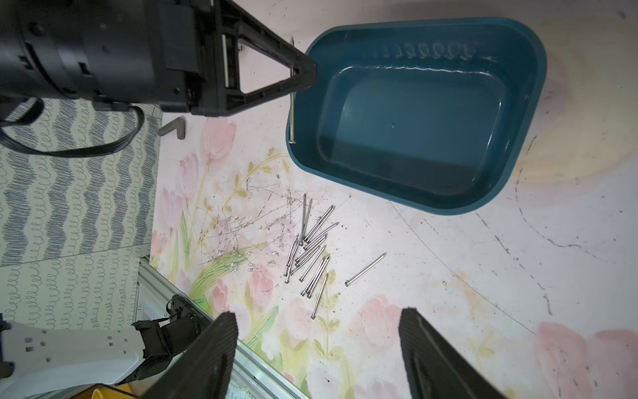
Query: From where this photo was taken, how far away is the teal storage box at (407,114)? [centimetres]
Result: 28.3 cm
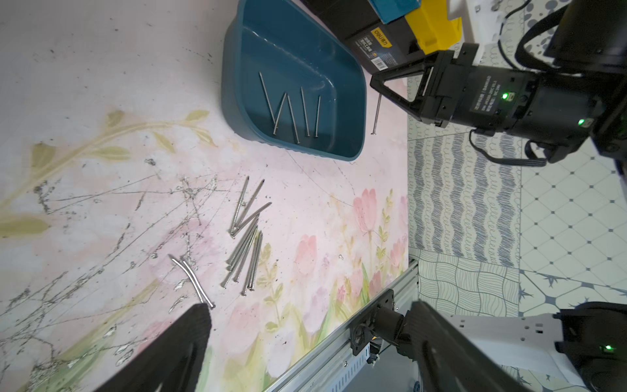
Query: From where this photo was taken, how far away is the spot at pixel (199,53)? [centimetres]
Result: 25.5 cm
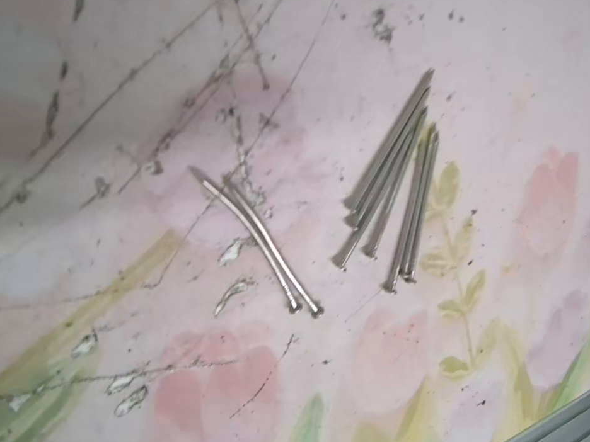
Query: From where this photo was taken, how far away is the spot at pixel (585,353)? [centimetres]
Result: 29.9 cm
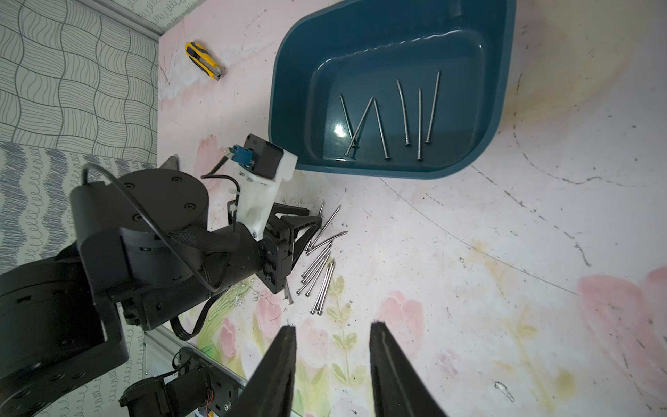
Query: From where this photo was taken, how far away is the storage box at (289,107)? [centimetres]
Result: 31.9 cm
